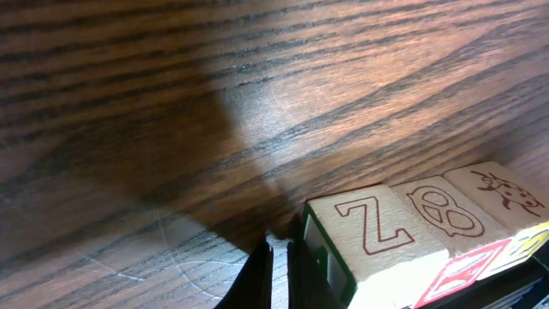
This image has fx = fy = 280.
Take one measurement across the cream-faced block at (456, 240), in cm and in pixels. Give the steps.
Physical span ≈ 3.6 cm
Edges: (444, 179), (466, 285)
Span in the image = √((466 − 444)² + (285 − 179)²) = 108 px
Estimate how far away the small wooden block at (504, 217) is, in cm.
10.0
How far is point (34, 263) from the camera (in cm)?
6.5
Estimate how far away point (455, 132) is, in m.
0.094
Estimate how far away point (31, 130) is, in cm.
4.8
